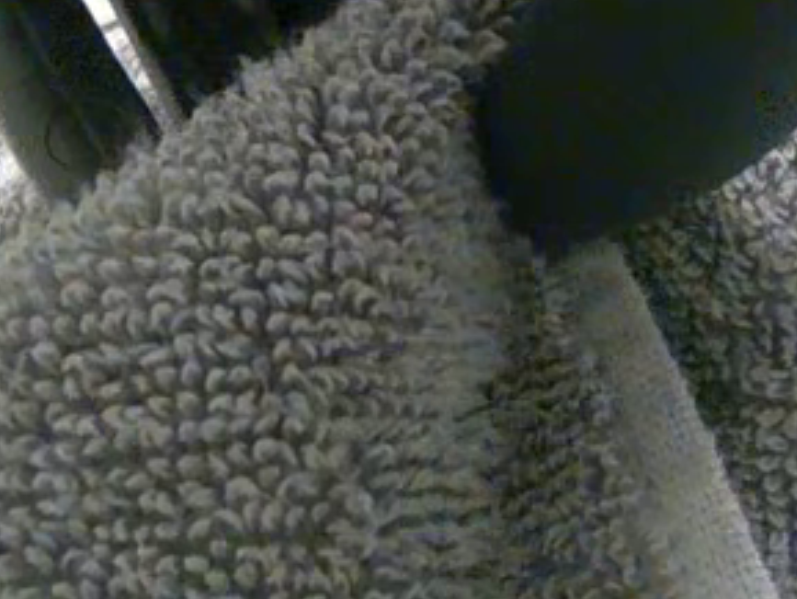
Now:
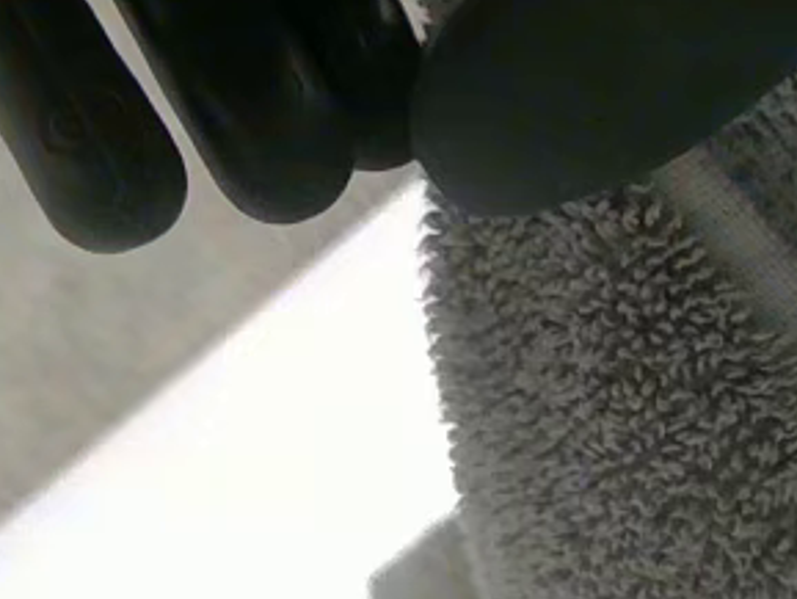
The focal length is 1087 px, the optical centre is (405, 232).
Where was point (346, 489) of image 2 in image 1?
out of view
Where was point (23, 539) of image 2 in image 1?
out of view
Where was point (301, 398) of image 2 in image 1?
out of view
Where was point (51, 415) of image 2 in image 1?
out of view
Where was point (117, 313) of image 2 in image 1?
out of view
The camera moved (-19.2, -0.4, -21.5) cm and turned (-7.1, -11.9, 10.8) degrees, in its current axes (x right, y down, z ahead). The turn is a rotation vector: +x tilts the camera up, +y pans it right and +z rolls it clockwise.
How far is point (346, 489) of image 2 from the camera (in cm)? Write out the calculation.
In image 1: out of view, so can't triangulate
Estimated depth ~ 54.6 cm
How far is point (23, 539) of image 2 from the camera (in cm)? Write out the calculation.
In image 1: out of view, so can't triangulate
Estimated depth ~ 70.5 cm
